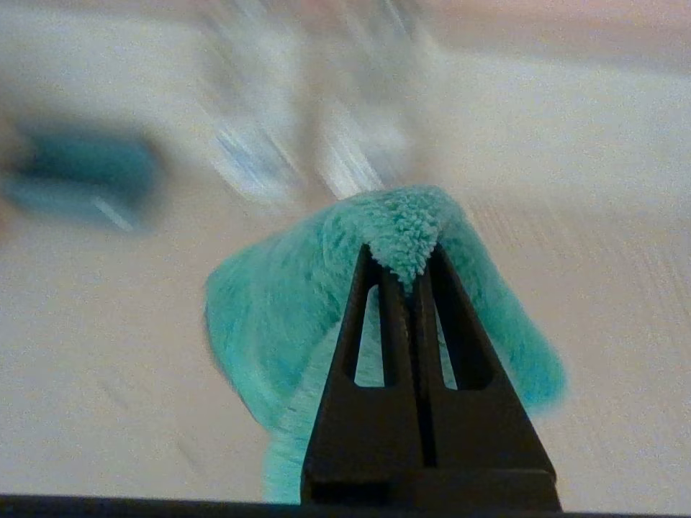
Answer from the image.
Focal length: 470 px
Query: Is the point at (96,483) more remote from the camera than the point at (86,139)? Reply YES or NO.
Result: NO.
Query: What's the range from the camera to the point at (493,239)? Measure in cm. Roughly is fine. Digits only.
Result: 50
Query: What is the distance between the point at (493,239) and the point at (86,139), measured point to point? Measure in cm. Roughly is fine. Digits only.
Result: 43
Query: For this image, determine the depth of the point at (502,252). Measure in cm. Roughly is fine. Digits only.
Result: 49
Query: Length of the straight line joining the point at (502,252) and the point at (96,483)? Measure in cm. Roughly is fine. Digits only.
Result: 41
